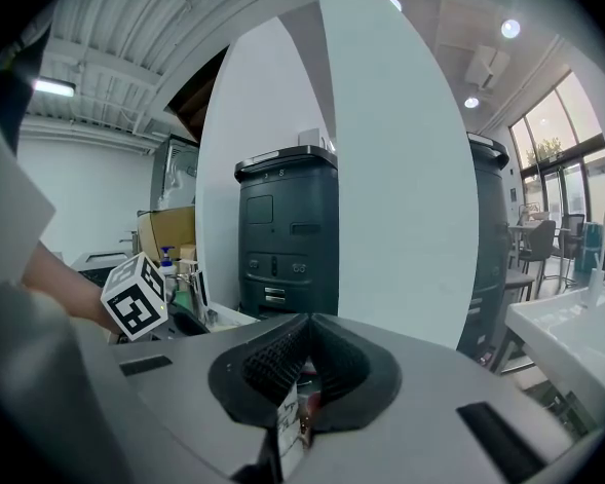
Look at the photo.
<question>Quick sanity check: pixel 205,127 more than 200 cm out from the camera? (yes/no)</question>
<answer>no</answer>
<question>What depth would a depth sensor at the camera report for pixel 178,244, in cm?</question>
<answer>74.5 cm</answer>
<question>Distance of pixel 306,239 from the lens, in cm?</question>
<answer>61.2 cm</answer>
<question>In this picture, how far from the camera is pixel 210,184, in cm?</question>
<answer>77.3 cm</answer>
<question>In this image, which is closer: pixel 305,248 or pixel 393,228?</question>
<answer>pixel 393,228</answer>
